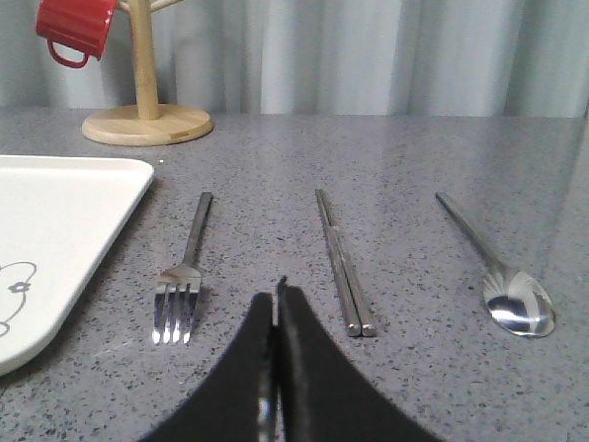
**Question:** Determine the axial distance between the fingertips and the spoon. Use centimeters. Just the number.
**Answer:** 13.9

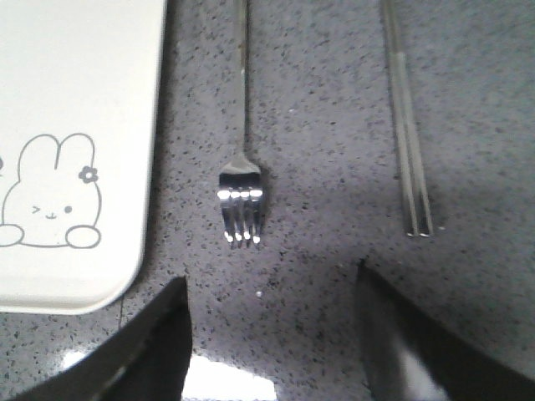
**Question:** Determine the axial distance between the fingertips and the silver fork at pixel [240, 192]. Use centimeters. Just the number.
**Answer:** 11.5

